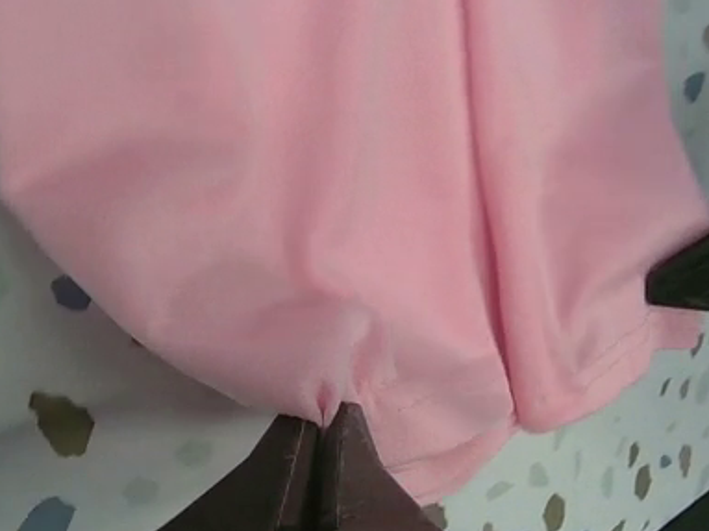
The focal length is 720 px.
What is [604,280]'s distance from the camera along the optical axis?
0.804ft

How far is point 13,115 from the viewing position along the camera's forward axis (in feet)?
0.487

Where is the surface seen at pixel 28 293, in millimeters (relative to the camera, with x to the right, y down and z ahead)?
(-72, 6, 159)

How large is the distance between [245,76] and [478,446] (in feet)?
0.432

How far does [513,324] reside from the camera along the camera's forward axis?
0.233m

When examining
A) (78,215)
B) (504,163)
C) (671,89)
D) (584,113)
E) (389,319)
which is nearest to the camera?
(78,215)

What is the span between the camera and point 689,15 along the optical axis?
1.013ft

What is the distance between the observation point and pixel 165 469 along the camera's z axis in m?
0.186

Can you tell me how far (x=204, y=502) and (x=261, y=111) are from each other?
4.55 inches

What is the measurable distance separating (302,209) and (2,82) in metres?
0.075

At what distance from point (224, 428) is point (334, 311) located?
4.5 centimetres

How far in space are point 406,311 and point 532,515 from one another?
0.135 m

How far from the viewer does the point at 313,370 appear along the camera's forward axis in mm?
148

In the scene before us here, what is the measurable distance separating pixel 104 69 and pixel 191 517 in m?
0.110

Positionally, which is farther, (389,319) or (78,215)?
(389,319)

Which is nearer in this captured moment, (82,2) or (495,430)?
(82,2)

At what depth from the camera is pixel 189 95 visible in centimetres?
17.1

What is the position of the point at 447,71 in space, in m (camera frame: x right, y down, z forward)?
(0.028, -0.058, 0.216)

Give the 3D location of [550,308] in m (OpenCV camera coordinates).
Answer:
(0.064, 0.014, 0.234)

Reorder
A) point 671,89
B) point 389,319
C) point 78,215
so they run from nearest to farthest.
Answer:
point 78,215 → point 389,319 → point 671,89

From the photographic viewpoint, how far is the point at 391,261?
20.8 cm

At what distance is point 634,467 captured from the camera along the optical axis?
337 mm

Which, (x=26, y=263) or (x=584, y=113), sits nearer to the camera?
(x=26, y=263)
